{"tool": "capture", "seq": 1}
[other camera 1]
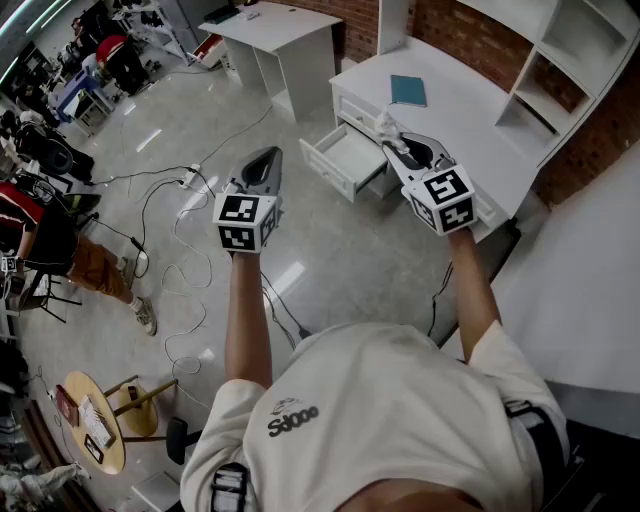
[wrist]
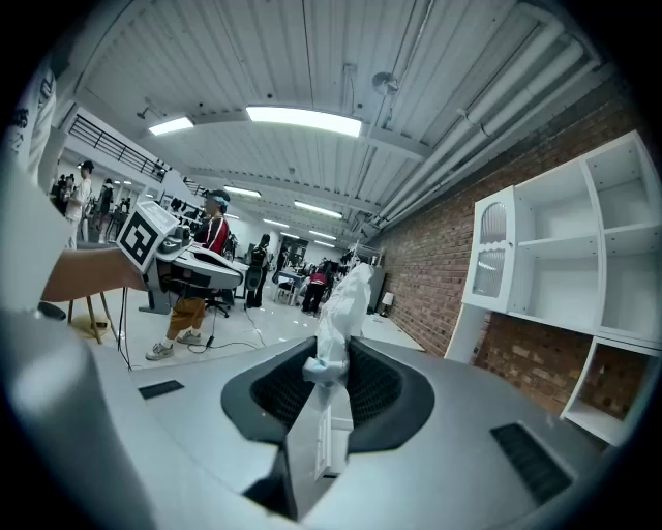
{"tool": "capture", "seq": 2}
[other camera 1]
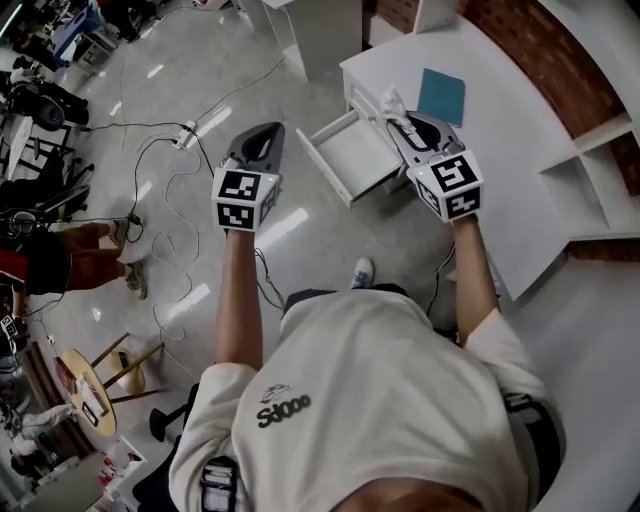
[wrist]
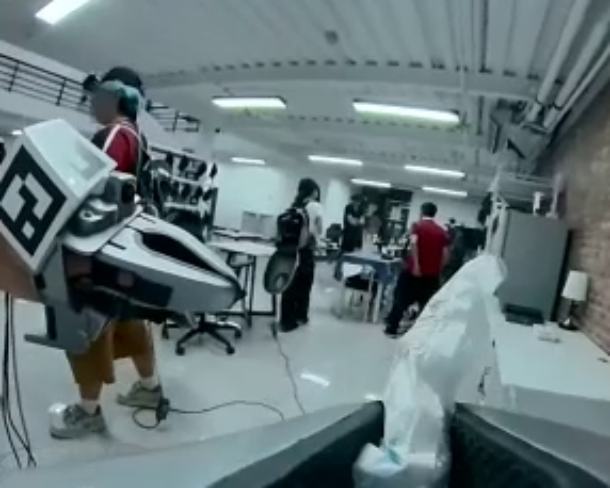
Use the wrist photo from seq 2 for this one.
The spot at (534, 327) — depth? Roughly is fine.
5 feet

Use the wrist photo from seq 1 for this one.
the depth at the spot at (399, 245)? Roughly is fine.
9 feet

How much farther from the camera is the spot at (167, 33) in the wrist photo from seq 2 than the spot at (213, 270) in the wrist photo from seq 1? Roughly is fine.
10 feet

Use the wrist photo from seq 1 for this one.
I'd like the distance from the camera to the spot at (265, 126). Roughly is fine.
6 feet

